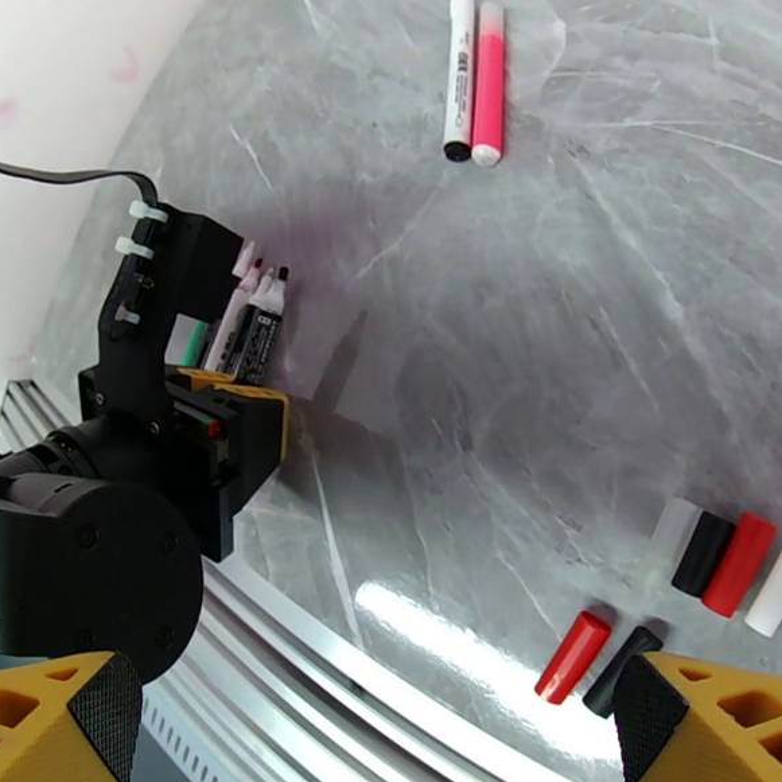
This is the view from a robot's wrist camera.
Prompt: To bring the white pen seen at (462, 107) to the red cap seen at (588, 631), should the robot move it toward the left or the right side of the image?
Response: right

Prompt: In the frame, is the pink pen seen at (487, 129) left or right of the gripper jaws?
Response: right

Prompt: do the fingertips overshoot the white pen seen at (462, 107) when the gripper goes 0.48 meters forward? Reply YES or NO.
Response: YES

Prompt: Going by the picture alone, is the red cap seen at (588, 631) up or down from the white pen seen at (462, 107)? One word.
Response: down

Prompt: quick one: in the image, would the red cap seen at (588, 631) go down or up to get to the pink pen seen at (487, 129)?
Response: up

